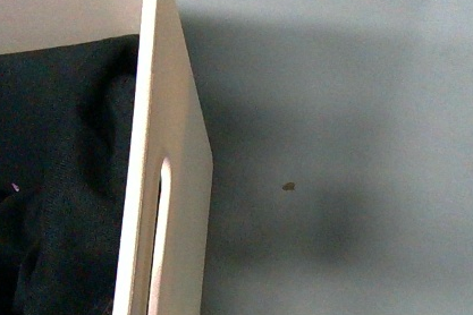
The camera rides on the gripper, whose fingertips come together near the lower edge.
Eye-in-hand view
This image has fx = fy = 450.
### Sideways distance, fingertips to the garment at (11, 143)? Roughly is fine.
140 mm left

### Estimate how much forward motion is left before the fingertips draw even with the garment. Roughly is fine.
148 mm

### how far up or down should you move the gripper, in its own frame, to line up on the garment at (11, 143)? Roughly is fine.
21 mm down

